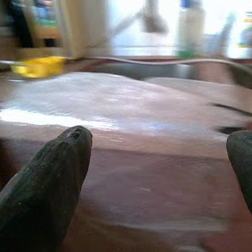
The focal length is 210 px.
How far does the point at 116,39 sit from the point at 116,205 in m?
0.61

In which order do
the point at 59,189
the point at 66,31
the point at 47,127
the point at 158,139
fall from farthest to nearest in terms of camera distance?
the point at 66,31 > the point at 47,127 > the point at 158,139 > the point at 59,189

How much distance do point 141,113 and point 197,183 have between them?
164mm

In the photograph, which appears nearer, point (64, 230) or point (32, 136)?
point (64, 230)

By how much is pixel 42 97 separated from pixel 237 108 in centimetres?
37.7

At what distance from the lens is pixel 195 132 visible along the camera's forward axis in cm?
31.1

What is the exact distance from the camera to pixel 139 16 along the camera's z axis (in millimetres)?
754

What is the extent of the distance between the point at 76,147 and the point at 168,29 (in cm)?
77.9

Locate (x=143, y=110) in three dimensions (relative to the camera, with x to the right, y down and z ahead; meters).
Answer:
(0.029, -0.027, 0.354)

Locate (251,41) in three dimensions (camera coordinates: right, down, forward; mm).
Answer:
(405, -273, 660)

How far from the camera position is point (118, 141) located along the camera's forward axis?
14.27 inches

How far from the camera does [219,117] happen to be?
12.21 inches

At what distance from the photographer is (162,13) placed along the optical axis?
2.398ft

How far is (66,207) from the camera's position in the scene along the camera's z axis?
0.07 m

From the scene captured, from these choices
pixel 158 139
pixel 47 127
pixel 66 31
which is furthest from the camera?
pixel 66 31

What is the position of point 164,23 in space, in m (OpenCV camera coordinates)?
(0.136, -0.365, 0.746)

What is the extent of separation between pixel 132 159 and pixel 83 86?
20.2cm

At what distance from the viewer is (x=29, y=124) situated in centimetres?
42.1

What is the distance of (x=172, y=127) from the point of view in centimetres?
32.1

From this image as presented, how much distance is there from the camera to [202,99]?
0.34 meters

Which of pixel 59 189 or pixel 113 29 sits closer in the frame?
pixel 59 189

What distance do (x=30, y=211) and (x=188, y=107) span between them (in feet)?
1.01

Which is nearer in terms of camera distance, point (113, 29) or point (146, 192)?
point (146, 192)
